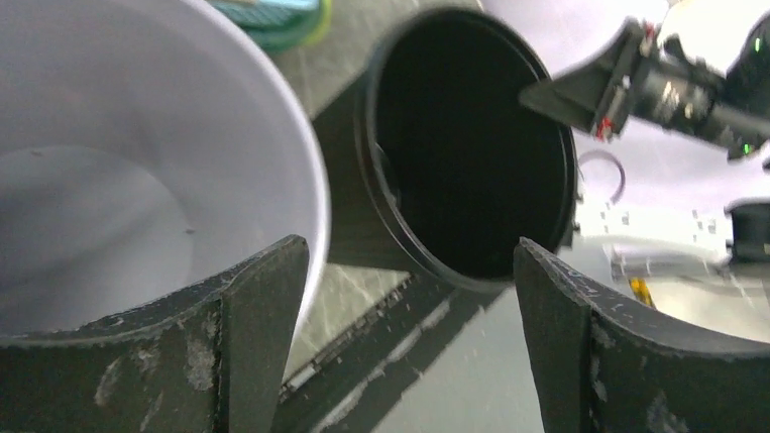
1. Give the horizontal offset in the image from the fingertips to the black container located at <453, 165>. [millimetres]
That's 35 mm right.
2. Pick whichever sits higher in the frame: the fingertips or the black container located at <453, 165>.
The black container located at <453, 165> is higher in the frame.
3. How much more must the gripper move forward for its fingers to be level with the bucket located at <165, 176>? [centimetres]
Something like 20.2 cm.
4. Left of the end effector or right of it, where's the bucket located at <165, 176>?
From what I can see, left.
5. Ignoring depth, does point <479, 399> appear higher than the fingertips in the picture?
No.
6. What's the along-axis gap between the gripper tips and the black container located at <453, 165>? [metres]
About 0.268 m along the axis.
